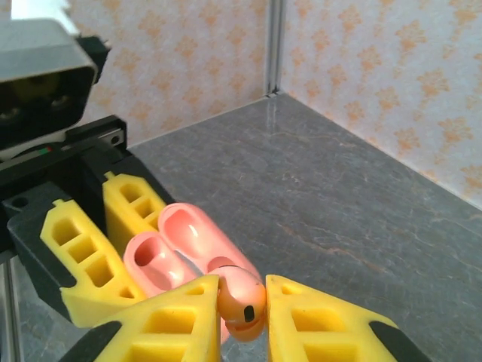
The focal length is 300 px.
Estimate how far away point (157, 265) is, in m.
0.133
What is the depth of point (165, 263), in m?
0.133
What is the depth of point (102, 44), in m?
0.128
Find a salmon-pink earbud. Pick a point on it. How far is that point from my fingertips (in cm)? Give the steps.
Where the fingertips would meet: pixel (245, 289), depth ≈ 9.3 cm
Salmon-pink earbud: pixel (242, 296), depth ≈ 8.2 cm
Ahead = object depth − fingertip depth = 8.2 − 9.3 = -1.1 cm
Right of the fingertips ≈ -0.1 cm
Down from the fingertips ≈ -0.2 cm
Distance = √(ahead² + right² + down²) = √((-1.1)² + (-0.1)² + (-0.2)²) = 1.1 cm
